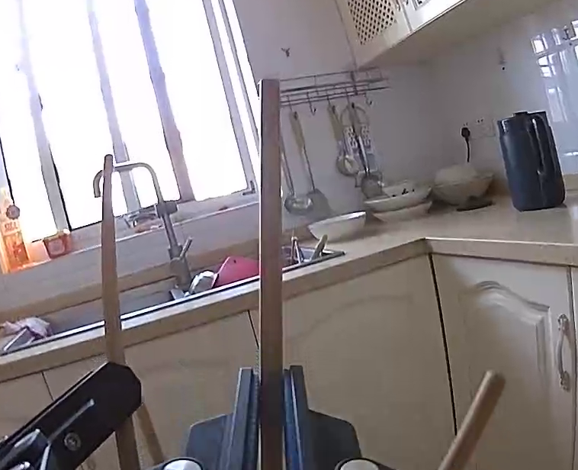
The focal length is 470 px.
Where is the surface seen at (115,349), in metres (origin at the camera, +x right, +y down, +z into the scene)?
(-0.060, 0.039, 0.153)

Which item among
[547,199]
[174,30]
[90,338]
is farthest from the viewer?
[174,30]

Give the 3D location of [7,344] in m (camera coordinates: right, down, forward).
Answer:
(-0.624, 0.235, 0.890)

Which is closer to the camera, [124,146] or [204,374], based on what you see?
[204,374]

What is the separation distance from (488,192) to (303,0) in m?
0.917

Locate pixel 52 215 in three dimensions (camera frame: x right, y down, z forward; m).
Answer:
(-0.748, -0.071, 1.361)

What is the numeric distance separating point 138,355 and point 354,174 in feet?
3.253

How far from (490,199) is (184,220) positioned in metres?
0.937

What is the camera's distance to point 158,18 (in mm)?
1482

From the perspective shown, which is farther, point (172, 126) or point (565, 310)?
point (172, 126)

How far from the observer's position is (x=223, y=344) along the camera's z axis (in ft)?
2.876

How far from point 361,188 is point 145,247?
72.8 cm

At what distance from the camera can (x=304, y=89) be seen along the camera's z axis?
59.85 inches

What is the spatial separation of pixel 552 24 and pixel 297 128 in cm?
87.5

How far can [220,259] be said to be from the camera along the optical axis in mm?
1388

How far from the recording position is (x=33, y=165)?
4.411 feet

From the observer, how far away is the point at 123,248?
52.34 inches

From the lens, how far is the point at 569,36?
1.045m

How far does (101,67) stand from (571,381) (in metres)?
1.550

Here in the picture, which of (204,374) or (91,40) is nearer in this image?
(204,374)

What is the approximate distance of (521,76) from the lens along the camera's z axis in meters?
1.271

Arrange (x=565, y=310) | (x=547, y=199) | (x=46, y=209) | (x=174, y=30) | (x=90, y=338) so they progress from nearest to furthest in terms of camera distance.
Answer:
(x=565, y=310), (x=90, y=338), (x=547, y=199), (x=46, y=209), (x=174, y=30)

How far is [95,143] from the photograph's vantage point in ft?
4.662
